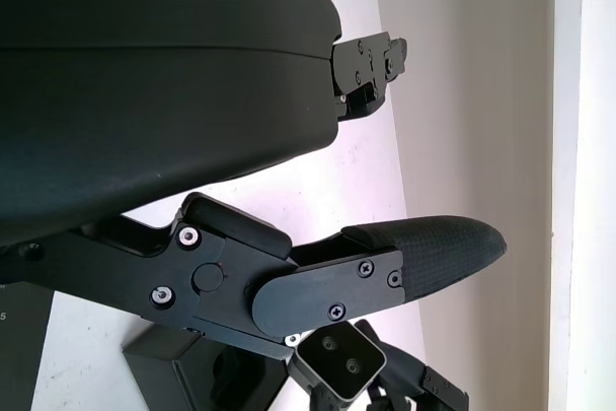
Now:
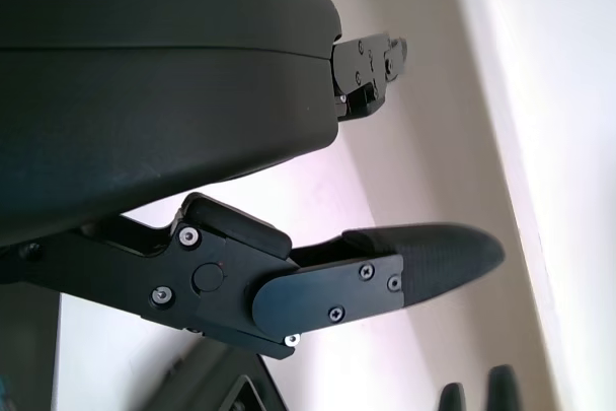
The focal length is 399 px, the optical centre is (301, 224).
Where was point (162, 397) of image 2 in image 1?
[164, 329]
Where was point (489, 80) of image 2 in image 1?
[563, 66]
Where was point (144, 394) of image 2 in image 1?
[145, 322]
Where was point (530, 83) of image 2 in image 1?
[607, 78]
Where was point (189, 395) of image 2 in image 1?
[194, 333]
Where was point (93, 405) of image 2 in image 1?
[91, 323]
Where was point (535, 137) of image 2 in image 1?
[596, 139]
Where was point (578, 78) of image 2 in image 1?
out of view
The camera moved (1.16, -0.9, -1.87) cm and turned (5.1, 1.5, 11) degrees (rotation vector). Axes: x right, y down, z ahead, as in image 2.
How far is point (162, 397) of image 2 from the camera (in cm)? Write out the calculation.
In image 1: (164, 329)
Lens distortion: small
Corrected for the turn = (164, 329) rotated by (-5.1, -1.5, -11) degrees = (175, 395)
Disparity in x = 175 - 162 = 13 px
Pixels from centre = 175 - 301 = -126 px
Depth = (focal length × move right - pixels from centre × move ahead) / disparity = (399 × 1.16 - (-126) × (-1.87)) / 13 = (462.84 - 235.62) / 13 = 227.22 / 13 = 17.5 cm
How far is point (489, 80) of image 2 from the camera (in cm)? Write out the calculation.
In image 1: (563, 66)
Lens distortion: small
Corrected for the turn = (563, 66) rotated by (-5.1, -1.5, -11) degrees = (510, 65)
Disparity in x = 510 - 489 = 21 px
Pixels from centre = 510 - 301 = 209 px
Depth = (focal length × move right - pixels from centre × move ahead) / disparity = (399 × 1.16 - 209 × (-1.87)) / 21 = (462.84 - (-390.83)) / 21 = 853.67 / 21 = 40.7 cm
